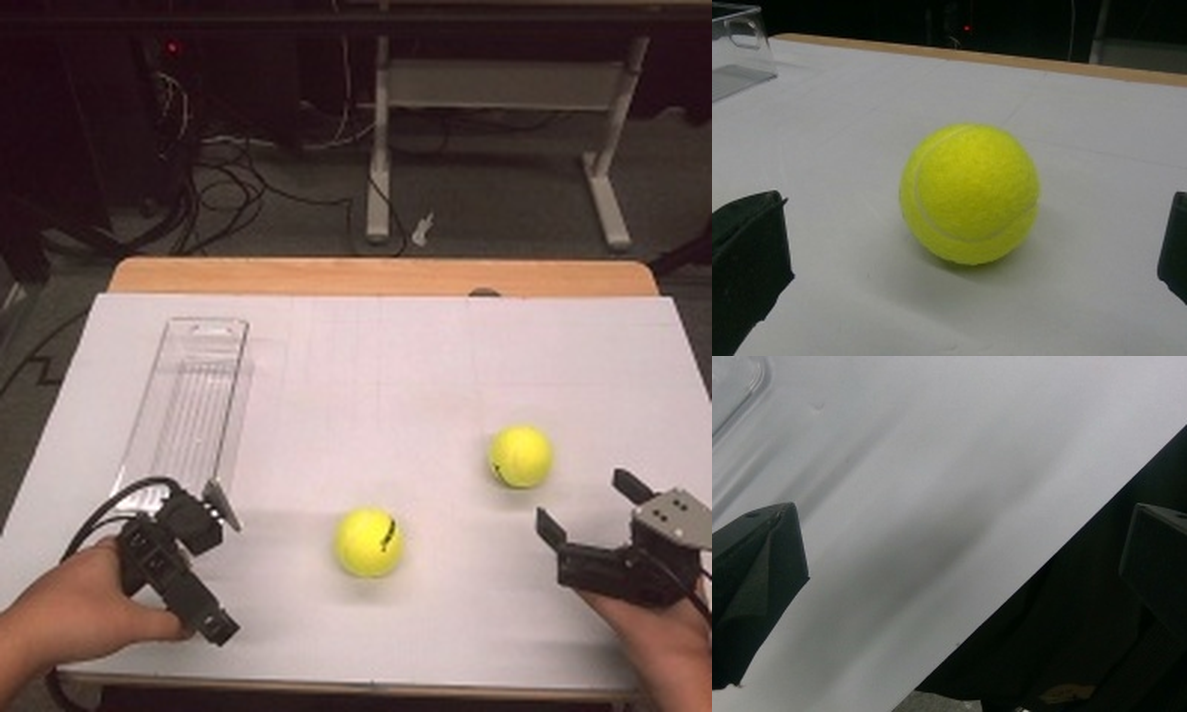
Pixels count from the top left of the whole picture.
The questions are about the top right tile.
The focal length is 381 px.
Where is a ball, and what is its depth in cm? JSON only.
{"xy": [969, 194], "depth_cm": 15.1}
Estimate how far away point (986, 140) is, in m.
0.161
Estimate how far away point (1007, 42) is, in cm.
168.5
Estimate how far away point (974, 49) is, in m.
1.820
